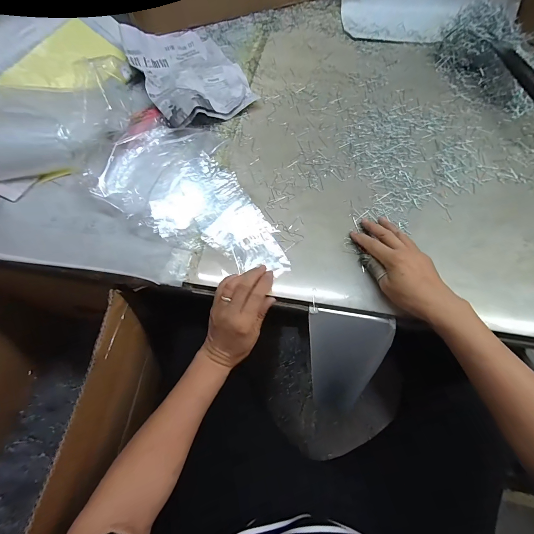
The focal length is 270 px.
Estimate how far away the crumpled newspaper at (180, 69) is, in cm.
54.6
